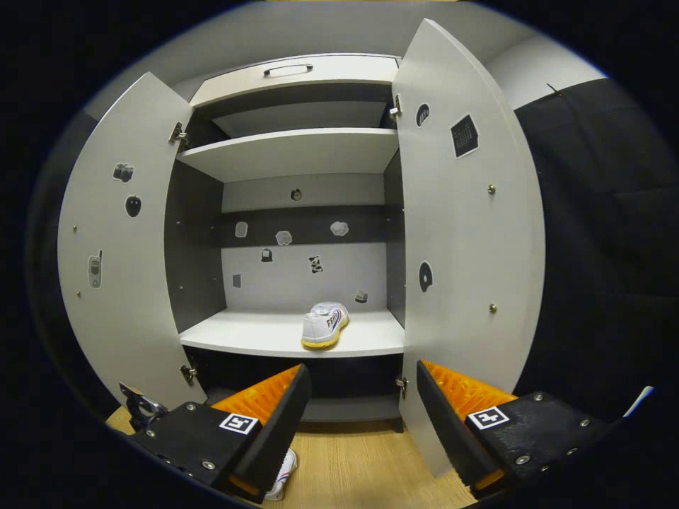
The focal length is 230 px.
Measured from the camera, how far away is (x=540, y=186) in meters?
0.093

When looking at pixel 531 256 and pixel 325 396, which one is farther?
pixel 325 396

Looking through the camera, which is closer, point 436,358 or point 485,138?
point 485,138

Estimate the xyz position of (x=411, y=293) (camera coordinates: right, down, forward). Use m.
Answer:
(0.114, 0.071, 0.342)

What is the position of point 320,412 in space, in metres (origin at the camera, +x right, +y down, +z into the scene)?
(-0.060, 0.448, 0.435)

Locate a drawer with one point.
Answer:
(286,69)

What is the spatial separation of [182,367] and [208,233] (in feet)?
1.384

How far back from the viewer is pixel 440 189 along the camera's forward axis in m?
0.224

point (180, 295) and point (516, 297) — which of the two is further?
point (180, 295)

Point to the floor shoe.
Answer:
(283, 477)

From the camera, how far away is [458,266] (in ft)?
0.640

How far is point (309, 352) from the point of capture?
0.383 meters

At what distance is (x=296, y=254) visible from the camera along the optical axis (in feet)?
2.205

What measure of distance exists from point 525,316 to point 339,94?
0.600m

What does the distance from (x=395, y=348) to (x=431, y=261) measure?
231mm

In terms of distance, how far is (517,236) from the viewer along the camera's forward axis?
0.113m

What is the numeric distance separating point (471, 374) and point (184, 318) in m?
0.583

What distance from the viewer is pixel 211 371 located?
0.501m

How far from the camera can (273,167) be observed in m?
0.576
